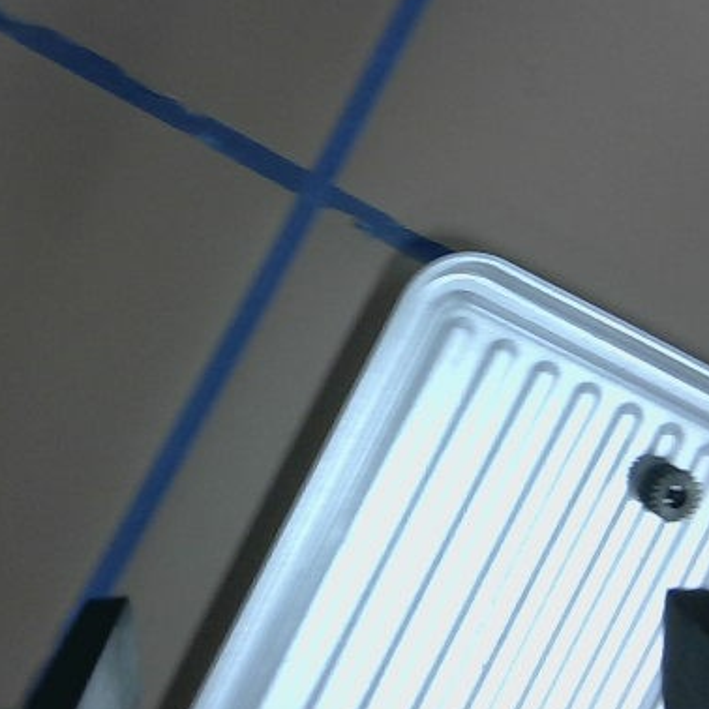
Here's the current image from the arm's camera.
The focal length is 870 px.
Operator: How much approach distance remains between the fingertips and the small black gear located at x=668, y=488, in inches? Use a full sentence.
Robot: The axial distance from the jaws to the small black gear located at x=668, y=488 is 7.8 inches.
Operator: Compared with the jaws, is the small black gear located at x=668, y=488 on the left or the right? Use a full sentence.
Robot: To bring the tool in line with the small black gear located at x=668, y=488, nudge it right.
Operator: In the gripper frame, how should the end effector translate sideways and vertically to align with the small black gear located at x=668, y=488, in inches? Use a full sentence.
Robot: To center the small black gear located at x=668, y=488 on the tool axis, the gripper moves 5.1 inches right and 1.7 inches down.
